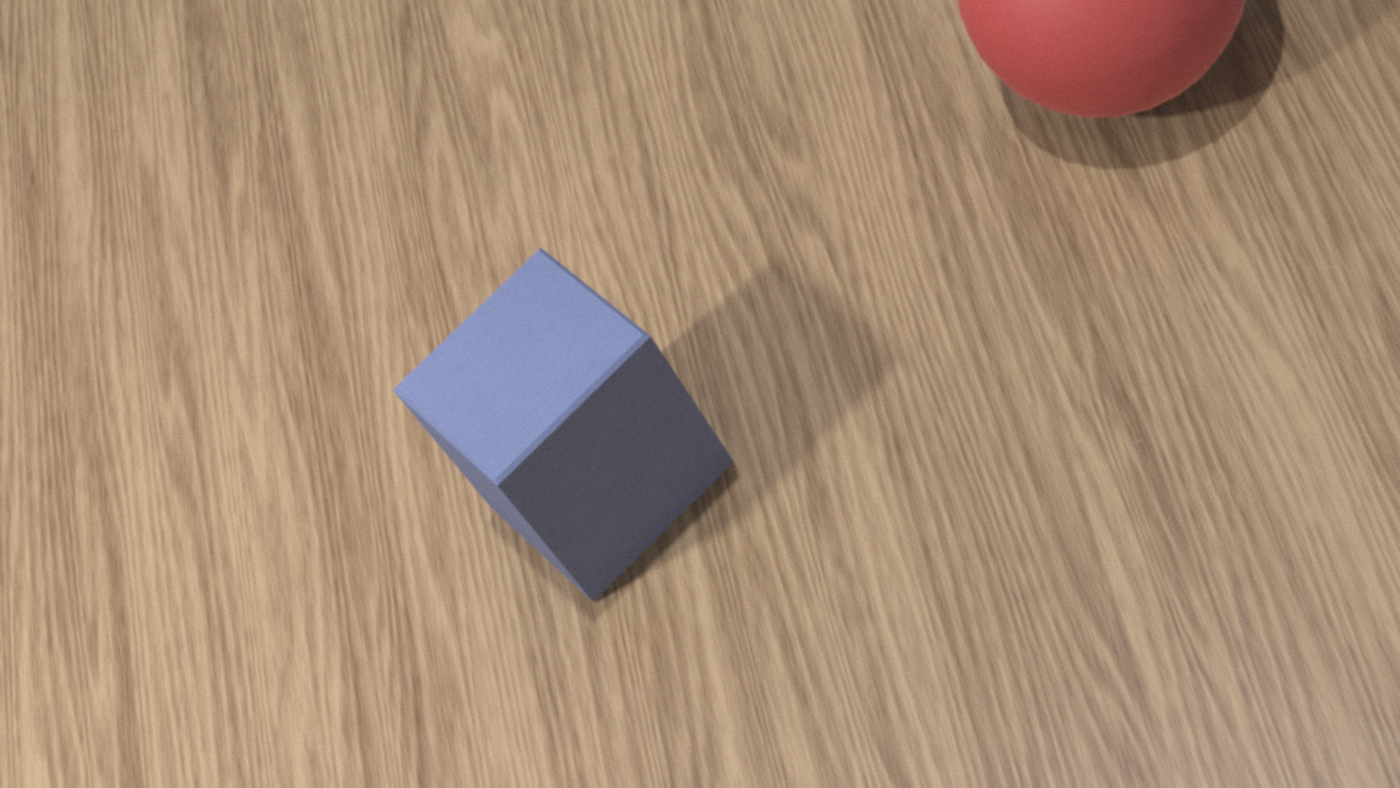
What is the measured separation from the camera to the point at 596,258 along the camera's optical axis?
81.2 cm

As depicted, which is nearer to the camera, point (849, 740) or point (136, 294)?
point (849, 740)

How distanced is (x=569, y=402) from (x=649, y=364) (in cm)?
2.6

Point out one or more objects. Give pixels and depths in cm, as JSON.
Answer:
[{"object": "block", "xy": [566, 422], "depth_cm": 69.4}]

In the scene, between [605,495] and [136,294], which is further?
[136,294]

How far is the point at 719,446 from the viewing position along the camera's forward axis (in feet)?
2.442

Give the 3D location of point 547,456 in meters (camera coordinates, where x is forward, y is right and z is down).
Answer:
(0.696, -0.041, 0.017)

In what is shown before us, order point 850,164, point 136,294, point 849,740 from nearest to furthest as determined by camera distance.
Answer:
point 849,740 < point 850,164 < point 136,294

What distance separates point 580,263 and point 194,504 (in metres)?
0.143

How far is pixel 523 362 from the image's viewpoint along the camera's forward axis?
2.317 feet

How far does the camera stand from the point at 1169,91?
0.739 metres

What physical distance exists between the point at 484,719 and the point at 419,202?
0.638 feet

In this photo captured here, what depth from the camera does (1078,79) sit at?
729 millimetres

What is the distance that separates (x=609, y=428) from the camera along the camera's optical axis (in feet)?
2.320

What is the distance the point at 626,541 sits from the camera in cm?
73.9

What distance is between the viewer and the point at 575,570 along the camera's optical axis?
73.1 centimetres

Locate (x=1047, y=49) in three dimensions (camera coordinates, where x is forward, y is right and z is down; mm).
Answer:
(725, 97, -96)

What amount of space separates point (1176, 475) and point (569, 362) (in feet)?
0.549
